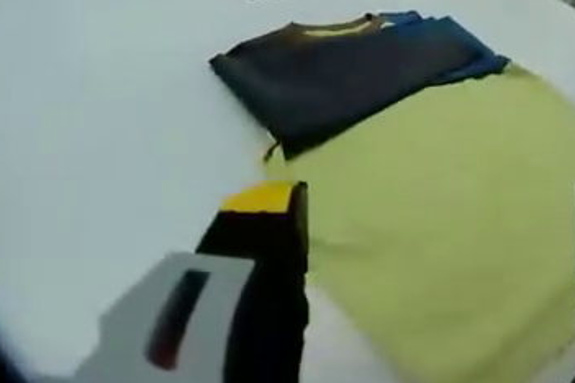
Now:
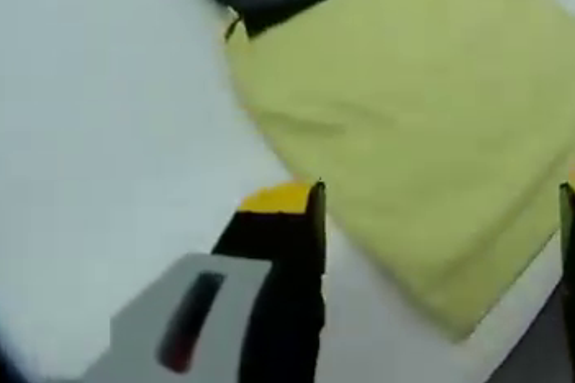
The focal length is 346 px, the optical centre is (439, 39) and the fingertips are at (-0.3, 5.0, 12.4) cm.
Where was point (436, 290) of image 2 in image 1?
out of view
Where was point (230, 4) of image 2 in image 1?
[268, 126]
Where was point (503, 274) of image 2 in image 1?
[514, 379]
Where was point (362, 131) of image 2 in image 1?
[391, 258]
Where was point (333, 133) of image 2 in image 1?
[362, 258]
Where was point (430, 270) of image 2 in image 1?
[447, 378]
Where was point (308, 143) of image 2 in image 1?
[339, 266]
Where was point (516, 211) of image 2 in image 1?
[535, 321]
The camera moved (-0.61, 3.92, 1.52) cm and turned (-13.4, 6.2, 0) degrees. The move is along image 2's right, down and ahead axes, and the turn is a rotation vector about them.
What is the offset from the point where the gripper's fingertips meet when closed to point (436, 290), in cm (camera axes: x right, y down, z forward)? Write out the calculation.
Match in image 1: out of view, so can't triangulate
Estimated depth ≈ 13.7 cm
Right of the camera ≈ -0.2 cm
Down from the camera ≈ 12.3 cm
Offset = (right, down, depth) - fingertips = (-0.2, 12.3, 13.7) - (-0.3, 5.0, 12.4) = (0.1, 7.3, 1.3) cm
If I closed now, would that point be between the fingertips? no
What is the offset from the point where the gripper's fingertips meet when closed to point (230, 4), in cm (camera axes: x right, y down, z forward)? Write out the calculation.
Match in image 1: (268, 126)
Lens distortion: too large to triangulate
Estimated depth ≈ 22.8 cm
Right of the camera ≈ -16.0 cm
Down from the camera ≈ -2.7 cm
Offset = (right, down, depth) - fingertips = (-16.0, -2.7, 22.8) - (-0.3, 5.0, 12.4) = (-15.7, -7.7, 10.4) cm
If I closed now, would that point be between the fingertips? no
